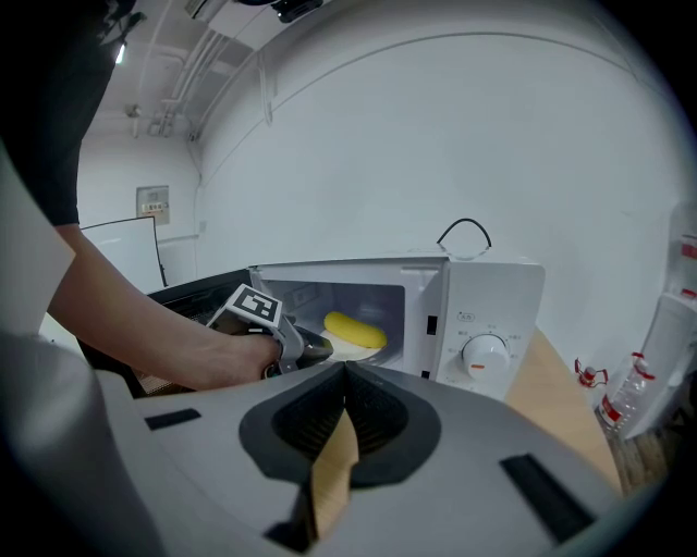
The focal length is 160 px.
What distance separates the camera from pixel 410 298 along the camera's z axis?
0.16 meters

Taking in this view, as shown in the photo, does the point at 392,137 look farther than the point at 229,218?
No

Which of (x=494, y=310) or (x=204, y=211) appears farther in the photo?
(x=204, y=211)

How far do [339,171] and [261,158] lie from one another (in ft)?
2.30

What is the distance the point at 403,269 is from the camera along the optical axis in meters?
0.16

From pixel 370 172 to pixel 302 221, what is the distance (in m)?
0.46

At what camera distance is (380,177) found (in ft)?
2.10

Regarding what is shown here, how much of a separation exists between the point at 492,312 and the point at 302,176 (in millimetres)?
1013

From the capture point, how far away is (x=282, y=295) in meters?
0.37

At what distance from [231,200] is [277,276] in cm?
153.0

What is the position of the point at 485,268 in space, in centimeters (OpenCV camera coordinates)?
(9.9, -0.8, 9.9)

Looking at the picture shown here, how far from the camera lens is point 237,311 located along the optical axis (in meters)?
0.15

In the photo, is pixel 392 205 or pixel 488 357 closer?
pixel 488 357

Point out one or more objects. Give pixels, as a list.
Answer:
- corn (354, 327)

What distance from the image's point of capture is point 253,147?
3.134 ft

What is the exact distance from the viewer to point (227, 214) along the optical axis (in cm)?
130.8

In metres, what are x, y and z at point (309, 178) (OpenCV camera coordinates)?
(-0.214, -0.547, 0.803)

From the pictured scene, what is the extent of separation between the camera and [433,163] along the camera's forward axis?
52.6 centimetres
